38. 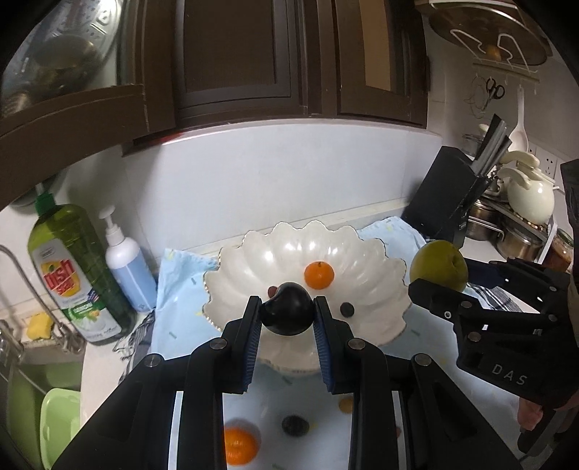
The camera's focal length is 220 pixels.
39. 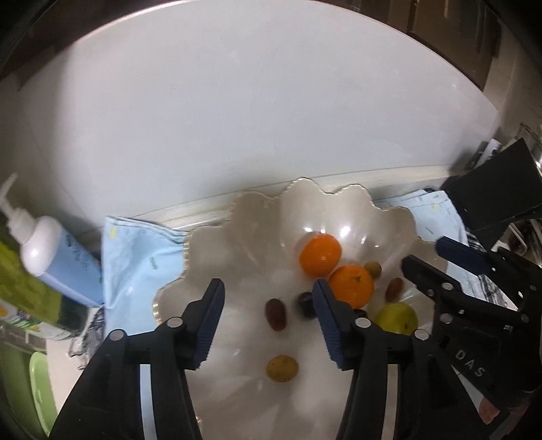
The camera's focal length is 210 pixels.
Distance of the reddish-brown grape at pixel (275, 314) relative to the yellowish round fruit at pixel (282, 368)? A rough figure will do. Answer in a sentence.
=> As the crow flies, the yellowish round fruit at pixel (282, 368) to the reddish-brown grape at pixel (275, 314) is 5 cm.
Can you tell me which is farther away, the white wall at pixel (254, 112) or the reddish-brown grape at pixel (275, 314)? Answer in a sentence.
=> Between the white wall at pixel (254, 112) and the reddish-brown grape at pixel (275, 314), the one lying at greater depth is the reddish-brown grape.
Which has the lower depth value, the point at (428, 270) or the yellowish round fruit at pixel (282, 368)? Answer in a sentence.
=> Between the point at (428, 270) and the yellowish round fruit at pixel (282, 368), the lens is nearest to the point at (428, 270).
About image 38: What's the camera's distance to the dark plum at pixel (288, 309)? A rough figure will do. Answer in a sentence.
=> The z-distance from the camera to the dark plum at pixel (288, 309) is 11 cm.
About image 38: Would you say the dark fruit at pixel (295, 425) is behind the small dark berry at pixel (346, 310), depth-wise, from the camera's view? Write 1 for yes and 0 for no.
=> 0
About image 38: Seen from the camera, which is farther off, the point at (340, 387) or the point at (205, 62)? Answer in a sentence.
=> Depth comparison of the point at (340, 387) and the point at (205, 62): the farther is the point at (205, 62).
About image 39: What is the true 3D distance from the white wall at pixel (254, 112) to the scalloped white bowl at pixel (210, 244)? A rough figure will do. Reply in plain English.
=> Straight-line distance, the white wall at pixel (254, 112) to the scalloped white bowl at pixel (210, 244): 12 cm.
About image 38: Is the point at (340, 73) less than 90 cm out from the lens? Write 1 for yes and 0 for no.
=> 1
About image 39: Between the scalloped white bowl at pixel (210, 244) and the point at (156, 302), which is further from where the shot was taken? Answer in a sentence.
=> For the point at (156, 302) versus the scalloped white bowl at pixel (210, 244), the deeper object is the scalloped white bowl at pixel (210, 244).
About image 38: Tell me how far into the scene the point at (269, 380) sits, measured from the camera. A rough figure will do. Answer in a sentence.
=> The distance from the camera to the point at (269, 380) comes out to 23 cm.
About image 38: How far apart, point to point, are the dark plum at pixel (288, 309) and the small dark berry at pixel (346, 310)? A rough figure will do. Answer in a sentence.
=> Taking depth into account, the dark plum at pixel (288, 309) and the small dark berry at pixel (346, 310) are 21 cm apart.
